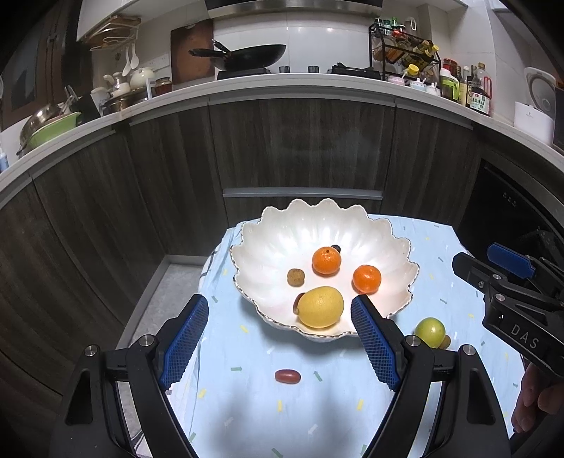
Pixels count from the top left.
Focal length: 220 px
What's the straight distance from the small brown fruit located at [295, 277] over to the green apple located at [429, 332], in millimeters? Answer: Approximately 214 millimeters
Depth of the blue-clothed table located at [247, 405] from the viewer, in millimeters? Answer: Approximately 197 millimeters
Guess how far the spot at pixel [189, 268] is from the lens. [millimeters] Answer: Approximately 1049 millimeters
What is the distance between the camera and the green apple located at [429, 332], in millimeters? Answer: Approximately 215 millimeters
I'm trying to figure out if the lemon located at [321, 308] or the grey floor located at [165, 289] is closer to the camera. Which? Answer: The lemon
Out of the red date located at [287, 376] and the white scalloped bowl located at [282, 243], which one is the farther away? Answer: The white scalloped bowl
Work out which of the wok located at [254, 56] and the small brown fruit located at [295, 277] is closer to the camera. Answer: The small brown fruit
